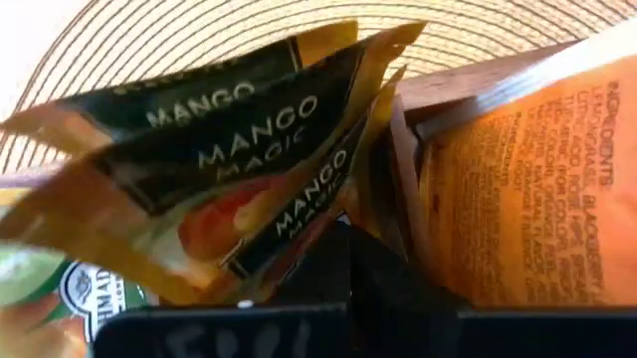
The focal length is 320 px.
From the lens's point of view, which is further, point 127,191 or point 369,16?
point 369,16

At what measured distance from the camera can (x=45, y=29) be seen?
176mm

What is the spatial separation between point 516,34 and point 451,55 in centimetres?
3.0

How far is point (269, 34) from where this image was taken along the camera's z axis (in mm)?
162

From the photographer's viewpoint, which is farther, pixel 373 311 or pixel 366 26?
pixel 366 26

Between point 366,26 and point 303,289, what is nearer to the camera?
point 303,289

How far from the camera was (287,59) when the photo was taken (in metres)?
0.077

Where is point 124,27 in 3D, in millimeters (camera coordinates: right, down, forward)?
(-105, -83, 170)

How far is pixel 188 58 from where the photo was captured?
0.166m

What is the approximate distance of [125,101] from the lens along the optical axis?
0.069 m

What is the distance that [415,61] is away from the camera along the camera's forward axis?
155 millimetres

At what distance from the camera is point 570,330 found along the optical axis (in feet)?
0.120

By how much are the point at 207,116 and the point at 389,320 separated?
0.059 metres

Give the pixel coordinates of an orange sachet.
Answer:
(537, 189)

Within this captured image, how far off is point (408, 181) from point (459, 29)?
0.096 meters

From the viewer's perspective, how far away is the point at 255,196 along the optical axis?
8.7 centimetres

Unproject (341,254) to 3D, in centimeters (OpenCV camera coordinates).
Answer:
(0.5, 1.8, 8.1)

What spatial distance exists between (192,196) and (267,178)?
0.019 m
